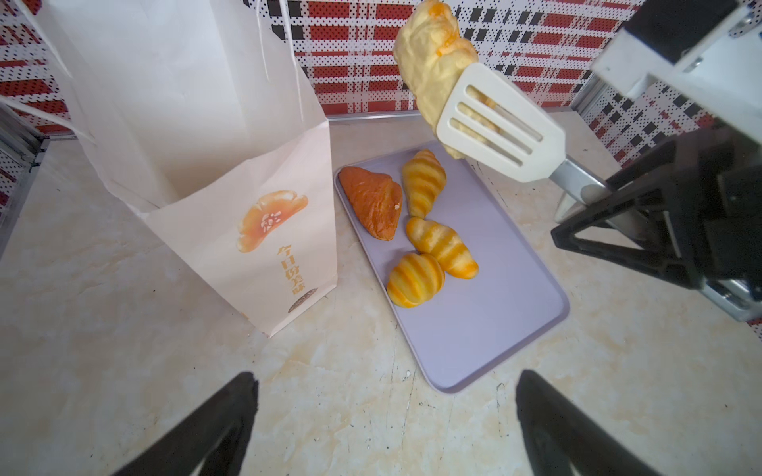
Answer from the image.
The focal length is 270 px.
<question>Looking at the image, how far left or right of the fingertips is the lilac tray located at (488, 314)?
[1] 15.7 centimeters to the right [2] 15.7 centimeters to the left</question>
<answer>1</answer>
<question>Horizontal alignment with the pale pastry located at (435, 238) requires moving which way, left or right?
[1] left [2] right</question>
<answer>2</answer>
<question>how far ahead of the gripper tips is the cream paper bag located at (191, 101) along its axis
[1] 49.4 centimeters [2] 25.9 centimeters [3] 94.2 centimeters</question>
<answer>2</answer>
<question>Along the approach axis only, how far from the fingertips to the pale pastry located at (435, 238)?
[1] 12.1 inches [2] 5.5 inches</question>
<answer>1</answer>
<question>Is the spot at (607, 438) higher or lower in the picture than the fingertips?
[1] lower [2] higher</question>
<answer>1</answer>
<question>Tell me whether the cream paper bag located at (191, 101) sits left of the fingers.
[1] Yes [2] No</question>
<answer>1</answer>
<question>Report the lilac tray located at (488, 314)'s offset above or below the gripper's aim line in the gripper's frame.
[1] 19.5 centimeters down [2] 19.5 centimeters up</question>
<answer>1</answer>
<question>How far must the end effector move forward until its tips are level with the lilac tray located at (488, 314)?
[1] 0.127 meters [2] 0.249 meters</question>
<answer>2</answer>
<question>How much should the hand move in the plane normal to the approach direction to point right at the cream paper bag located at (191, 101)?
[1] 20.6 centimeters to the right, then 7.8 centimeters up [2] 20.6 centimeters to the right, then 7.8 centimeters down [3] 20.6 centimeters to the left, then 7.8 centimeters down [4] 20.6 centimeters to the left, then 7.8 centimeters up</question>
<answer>4</answer>
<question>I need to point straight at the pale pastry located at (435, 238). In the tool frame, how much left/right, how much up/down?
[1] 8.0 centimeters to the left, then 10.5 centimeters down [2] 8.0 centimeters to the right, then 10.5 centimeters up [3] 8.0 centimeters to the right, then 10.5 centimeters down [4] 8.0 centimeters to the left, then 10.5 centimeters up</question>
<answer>3</answer>
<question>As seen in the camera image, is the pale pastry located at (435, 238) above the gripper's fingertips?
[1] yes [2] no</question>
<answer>1</answer>
